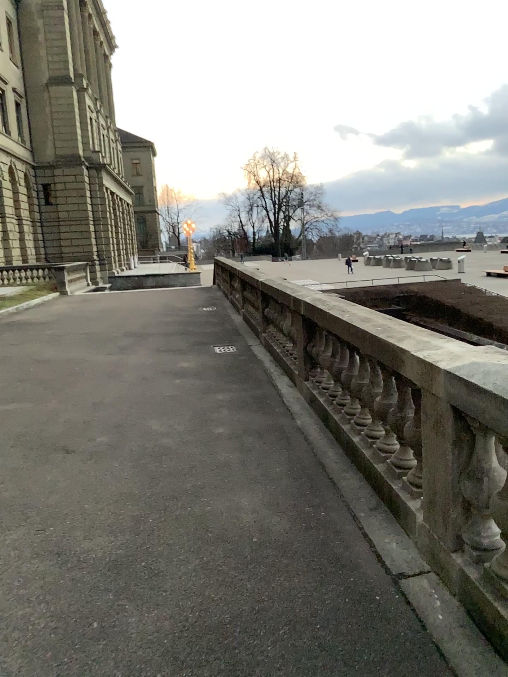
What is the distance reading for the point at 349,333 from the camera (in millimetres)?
3908

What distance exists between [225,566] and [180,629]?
0.51 metres

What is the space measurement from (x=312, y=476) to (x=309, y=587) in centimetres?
128

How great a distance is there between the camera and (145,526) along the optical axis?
3.33 meters

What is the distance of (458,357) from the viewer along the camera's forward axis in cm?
256

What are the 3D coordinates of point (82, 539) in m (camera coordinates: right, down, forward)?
(-0.97, 1.18, 3.19)

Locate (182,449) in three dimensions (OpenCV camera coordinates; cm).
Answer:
(-56, 95, 452)

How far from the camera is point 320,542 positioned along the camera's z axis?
309cm

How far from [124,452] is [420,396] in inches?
103

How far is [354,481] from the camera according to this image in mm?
3822

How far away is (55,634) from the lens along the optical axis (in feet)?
7.91

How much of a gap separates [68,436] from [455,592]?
345 cm

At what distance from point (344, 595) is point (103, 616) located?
43.3 inches

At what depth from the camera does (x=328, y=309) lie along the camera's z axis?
174 inches

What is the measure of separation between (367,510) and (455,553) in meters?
0.88

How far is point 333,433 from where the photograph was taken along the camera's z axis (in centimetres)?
468

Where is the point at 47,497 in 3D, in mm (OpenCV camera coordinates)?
(-1360, 1101, 3732)

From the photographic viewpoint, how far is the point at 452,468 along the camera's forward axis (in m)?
2.52
